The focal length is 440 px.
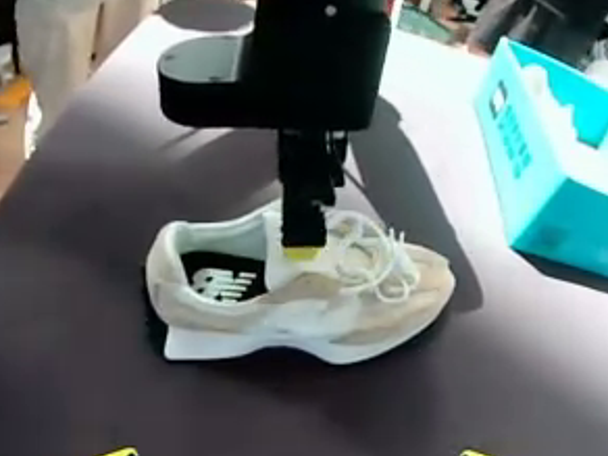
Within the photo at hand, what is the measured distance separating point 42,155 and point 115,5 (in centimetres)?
67.2

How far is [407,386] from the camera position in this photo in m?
0.39

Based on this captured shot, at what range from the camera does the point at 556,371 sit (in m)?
0.42

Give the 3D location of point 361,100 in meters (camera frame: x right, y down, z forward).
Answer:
(0.029, -0.065, 0.215)

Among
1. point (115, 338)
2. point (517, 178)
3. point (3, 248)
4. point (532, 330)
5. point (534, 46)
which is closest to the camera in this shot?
point (115, 338)

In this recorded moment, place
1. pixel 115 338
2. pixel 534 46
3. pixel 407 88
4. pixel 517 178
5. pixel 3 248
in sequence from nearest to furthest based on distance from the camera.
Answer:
pixel 115 338 → pixel 3 248 → pixel 517 178 → pixel 407 88 → pixel 534 46

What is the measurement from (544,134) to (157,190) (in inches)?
18.78

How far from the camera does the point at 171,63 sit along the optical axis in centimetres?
21.4

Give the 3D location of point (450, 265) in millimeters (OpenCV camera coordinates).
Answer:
(171, 40, 492)

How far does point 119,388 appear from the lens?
34.0cm

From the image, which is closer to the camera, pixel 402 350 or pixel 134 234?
pixel 402 350

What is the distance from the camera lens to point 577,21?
107.7 cm

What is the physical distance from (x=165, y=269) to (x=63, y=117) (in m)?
0.41

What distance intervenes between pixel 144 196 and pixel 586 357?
564mm

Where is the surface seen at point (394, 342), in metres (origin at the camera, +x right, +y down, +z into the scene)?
(0.083, 0.103, 0.385)

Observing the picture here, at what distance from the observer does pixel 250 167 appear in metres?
0.54

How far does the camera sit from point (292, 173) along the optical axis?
0.23m

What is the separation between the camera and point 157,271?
1.035 ft

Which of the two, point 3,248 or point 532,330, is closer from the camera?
point 3,248

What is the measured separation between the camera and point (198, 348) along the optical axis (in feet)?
1.18

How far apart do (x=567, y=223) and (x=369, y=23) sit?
419mm

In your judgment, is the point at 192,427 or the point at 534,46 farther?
the point at 534,46

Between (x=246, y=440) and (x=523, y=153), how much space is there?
48.9 cm
